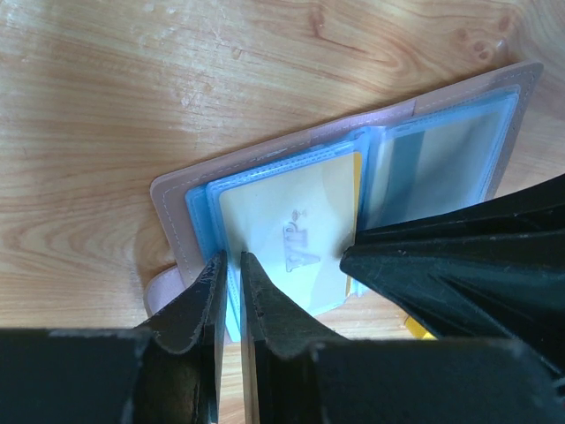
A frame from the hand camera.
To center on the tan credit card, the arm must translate right.
